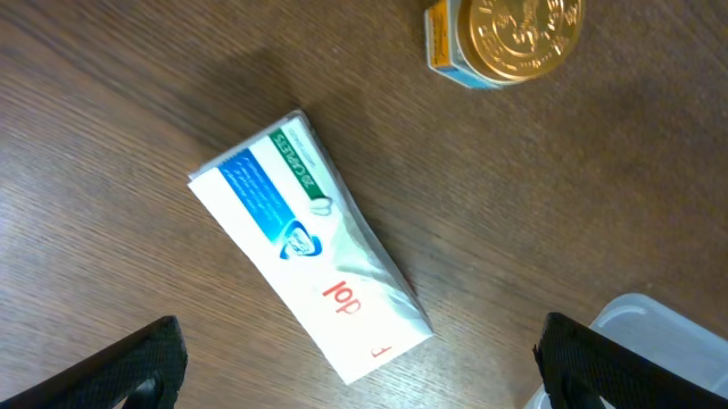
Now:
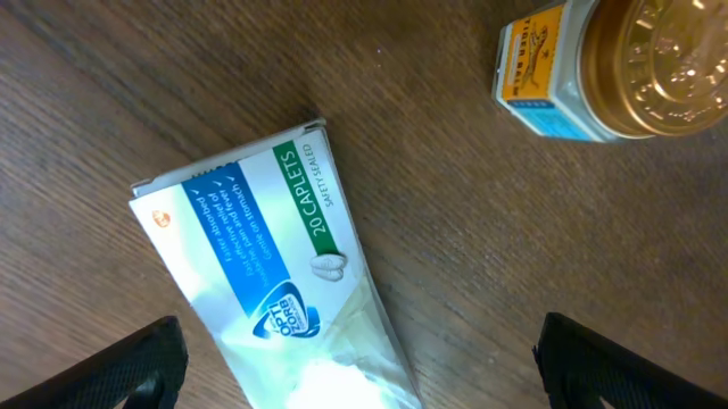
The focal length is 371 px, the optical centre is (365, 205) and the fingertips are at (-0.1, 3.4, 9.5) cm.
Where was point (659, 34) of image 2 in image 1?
[497, 14]
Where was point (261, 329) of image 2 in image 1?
[284, 254]
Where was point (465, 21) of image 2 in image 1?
[395, 13]
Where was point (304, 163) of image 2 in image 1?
[290, 140]
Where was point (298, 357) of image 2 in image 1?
[312, 270]
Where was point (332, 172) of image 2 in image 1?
[311, 143]
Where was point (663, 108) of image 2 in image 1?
[516, 62]
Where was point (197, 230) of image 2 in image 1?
[232, 195]
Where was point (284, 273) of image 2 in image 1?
[291, 215]
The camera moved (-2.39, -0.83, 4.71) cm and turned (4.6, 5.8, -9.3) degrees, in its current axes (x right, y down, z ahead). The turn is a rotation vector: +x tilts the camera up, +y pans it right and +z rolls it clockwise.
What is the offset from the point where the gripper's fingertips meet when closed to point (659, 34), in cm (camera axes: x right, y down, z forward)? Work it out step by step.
In image 1: (497, 14)
Lens distortion: small
Corrected for the turn = (497, 14) rotated by (-4.6, -5.8, 9.3) degrees = (477, 75)
Disparity in x = 477 - 659 = -182 px
Pixels from centre = 477 - 365 = 112 px
Depth = (focal length * move right - pixels from centre * move ahead) / disparity = (371 * (-2.39) - 112 * 4.71) / (-182) = (-886.69 - 527.52) / (-182) = -1414.21 / (-182) = 7.8 cm
Right of the camera ~ 6.3 cm
Down from the camera ~ -3.7 cm
Offset = (right, down, depth) - fingertips = (6.3, -3.7, 7.8) - (-0.1, 3.4, 9.5) = (6.4, -7.1, -1.7) cm
Between the fingers? no
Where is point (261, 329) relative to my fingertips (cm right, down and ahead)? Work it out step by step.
In image 1: (284, 254)
Lens distortion: small
Corrected for the turn = (284, 254) rotated by (-4.6, -5.8, 9.3) degrees = (233, 269)
Disparity in y = 269 - 329 = -60 px
Pixels from centre = 269 - 205 = 64 px
Depth = (focal length * move down - pixels from centre * move ahead) / disparity = (371 * (-0.83) - 64 * 4.71) / (-60) = (-307.93 - 301.44) / (-60) = -609.37 / (-60) = 10.2 cm
Right of the camera = (x - centre x) * depth / focal length = (261 - 365) * 10.2 / 371 = -2.9 cm
Down from the camera = (y - centre y) * depth / focal length = (329 - 205) * 10.2 / 371 = 3.4 cm
Offset = (right, down, depth) - fingertips = (-2.9, 3.4, 10.2) - (-0.1, 3.4, 9.5) = (-2.8, 0.0, 0.7) cm
Between the fingers? maybe
